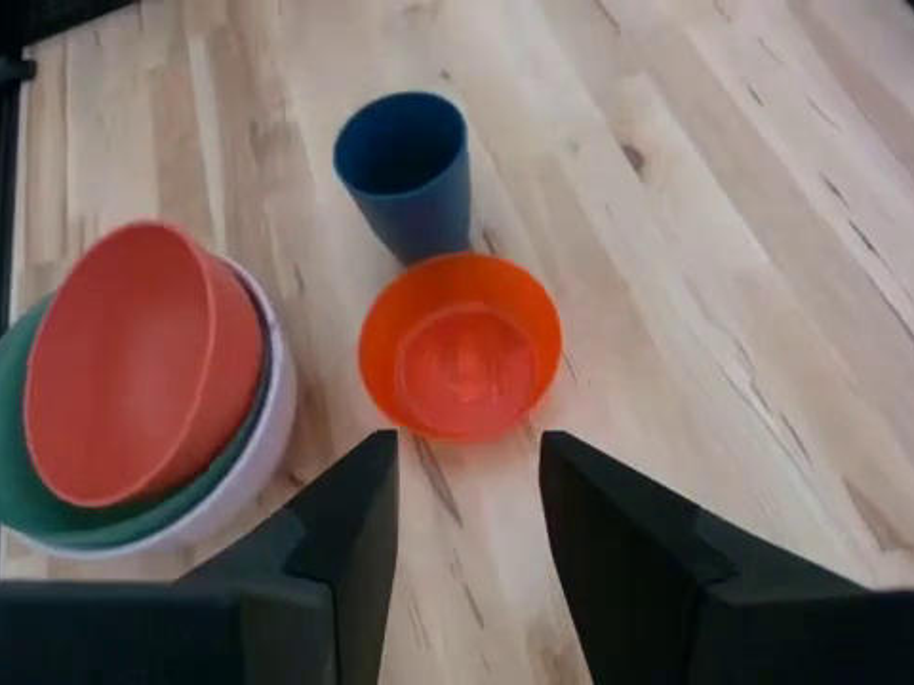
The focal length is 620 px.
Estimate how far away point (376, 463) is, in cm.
8.9
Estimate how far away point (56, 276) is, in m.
0.508
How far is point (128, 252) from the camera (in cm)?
34.8
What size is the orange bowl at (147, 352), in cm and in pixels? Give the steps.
Actual size: about 14.0 cm
Opposite edges: (61, 498), (212, 256)
Apparent size = sqrt((212 - 61)^2 + (498 - 256)^2) = 285 px
